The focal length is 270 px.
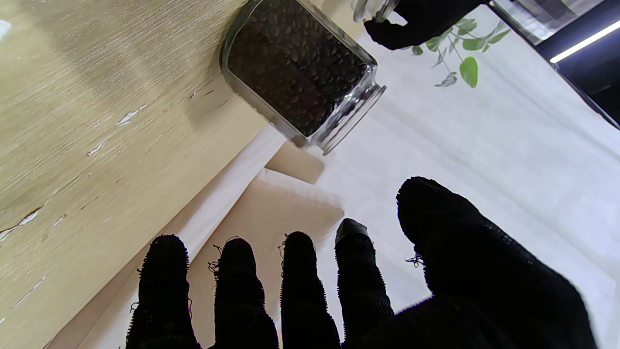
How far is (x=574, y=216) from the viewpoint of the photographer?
0.77 metres

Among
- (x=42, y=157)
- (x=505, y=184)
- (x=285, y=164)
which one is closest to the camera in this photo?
(x=42, y=157)

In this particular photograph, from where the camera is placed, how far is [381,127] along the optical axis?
2.356ft

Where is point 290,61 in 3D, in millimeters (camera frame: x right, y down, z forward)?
(-13, -97, 227)

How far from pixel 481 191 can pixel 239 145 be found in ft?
2.13

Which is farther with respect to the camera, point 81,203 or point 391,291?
point 391,291

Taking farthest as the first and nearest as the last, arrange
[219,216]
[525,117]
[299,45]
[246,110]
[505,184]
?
[525,117] → [505,184] → [219,216] → [246,110] → [299,45]

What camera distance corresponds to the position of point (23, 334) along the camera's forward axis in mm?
323

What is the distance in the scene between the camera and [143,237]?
0.46m

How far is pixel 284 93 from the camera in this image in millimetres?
240

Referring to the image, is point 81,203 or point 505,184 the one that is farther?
point 505,184

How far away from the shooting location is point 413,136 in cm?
73.2

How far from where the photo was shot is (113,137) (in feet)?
0.68

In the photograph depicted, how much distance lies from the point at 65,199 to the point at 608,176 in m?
1.37

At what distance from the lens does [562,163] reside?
837 millimetres

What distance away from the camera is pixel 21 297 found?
260mm

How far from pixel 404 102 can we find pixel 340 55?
61.6 centimetres

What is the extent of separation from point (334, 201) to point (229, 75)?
16.20 inches

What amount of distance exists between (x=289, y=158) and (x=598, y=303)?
0.89 meters

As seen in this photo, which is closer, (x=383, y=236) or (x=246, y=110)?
(x=246, y=110)

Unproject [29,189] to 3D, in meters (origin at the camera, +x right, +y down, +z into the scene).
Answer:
(-0.184, 0.010, 0.173)

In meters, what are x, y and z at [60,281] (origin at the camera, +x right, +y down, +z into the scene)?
(-0.291, 0.127, 0.309)

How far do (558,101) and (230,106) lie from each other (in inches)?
46.80
